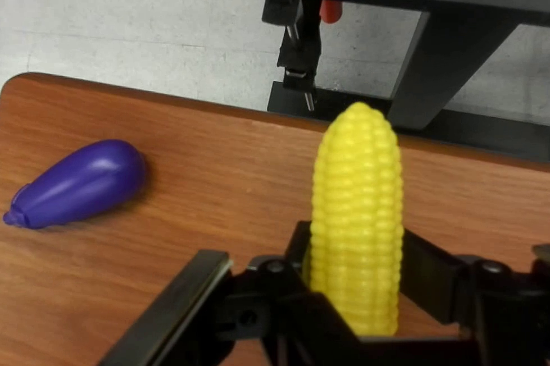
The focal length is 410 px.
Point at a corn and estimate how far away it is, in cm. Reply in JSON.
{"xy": [357, 219], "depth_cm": 14.3}
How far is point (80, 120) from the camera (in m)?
0.240
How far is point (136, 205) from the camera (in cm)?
23.1
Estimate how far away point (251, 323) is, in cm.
11.3
